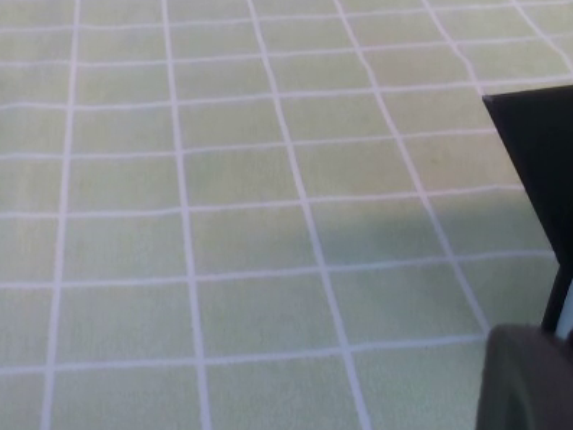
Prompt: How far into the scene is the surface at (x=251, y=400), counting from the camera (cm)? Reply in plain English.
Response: I'd say 28.1 cm.

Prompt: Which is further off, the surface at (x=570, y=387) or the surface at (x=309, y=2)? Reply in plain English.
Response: My answer is the surface at (x=309, y=2).

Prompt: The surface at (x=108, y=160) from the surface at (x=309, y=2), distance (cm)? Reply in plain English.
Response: About 18.0 cm, straight-line.

